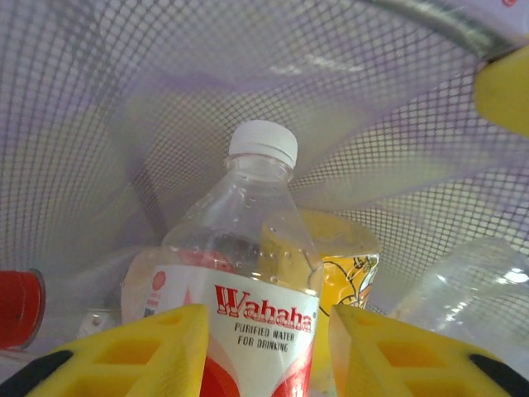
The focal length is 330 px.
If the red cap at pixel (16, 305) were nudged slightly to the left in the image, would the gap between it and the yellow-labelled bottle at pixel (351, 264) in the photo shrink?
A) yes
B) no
B

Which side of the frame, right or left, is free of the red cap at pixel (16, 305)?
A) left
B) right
B

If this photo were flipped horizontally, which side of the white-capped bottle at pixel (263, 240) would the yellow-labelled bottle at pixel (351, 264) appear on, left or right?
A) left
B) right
A

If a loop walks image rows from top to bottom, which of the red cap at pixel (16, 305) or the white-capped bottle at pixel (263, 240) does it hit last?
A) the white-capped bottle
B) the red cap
B

